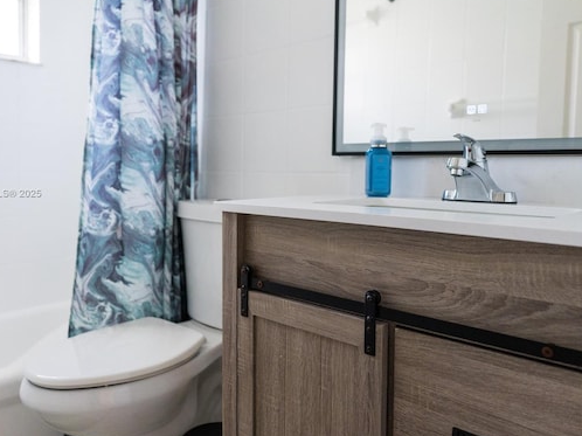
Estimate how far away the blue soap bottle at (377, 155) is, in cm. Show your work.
Edge pixels: (379, 123), (378, 197)
Physical span ≈ 18.6 cm
Span in the image = √((379 − 378)² + (197 − 123)²) = 74 px
Focal length ≈ 460 px
Depth = focal length × physical span ÷ span in the image = 460 × 18.6 ÷ 74 = 115.6 cm
